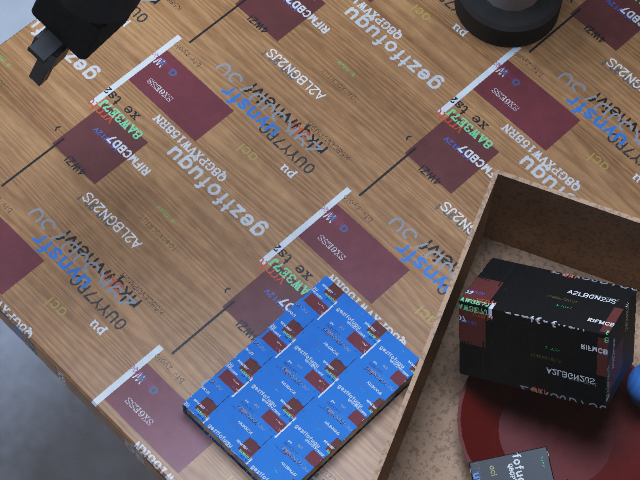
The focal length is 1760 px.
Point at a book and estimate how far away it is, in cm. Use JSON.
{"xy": [303, 387], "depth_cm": 155.8}
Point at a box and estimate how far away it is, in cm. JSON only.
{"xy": [547, 332], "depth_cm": 147.1}
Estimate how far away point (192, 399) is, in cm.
154.9
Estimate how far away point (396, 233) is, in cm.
165.8
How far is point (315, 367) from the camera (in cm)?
156.8
